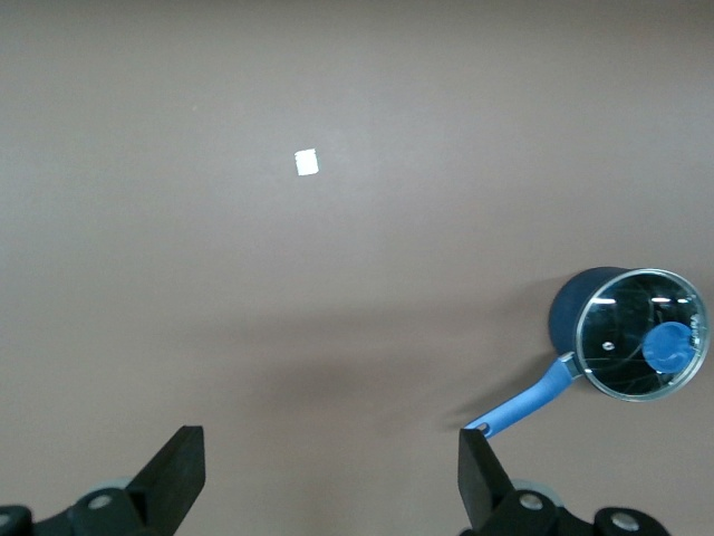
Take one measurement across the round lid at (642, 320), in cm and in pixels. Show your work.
Real size ≈ 16.6 cm
Edges: (642, 269), (642, 399)
Size in pixels = 399 − 269 = 130 px
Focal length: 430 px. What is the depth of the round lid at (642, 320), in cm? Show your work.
Depth = focal length × real size ÷ size in pixels = 430 × 16.6 ÷ 130 = 54.9 cm
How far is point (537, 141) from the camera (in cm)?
58.6
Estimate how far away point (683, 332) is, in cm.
49.1
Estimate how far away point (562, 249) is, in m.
0.605
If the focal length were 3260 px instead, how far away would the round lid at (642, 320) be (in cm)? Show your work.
Depth = focal length × real size ÷ size in pixels = 3260 × 16.6 ÷ 130 = 416.3 cm
